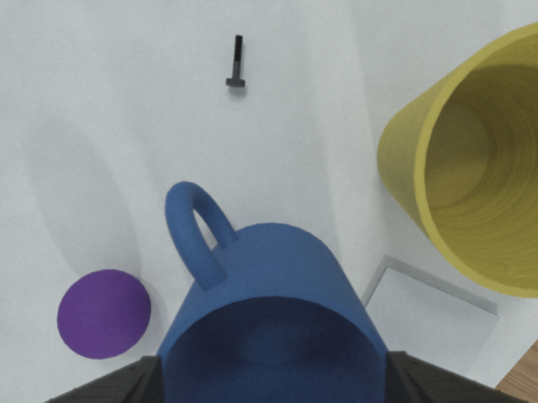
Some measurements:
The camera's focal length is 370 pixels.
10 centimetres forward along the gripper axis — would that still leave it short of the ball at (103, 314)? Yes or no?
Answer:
No
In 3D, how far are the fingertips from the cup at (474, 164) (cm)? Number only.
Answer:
14.9
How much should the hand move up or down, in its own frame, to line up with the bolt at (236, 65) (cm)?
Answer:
10.7 up
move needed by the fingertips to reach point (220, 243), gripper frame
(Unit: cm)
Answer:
2.4 to the left; 2.3 up; 6.7 forward
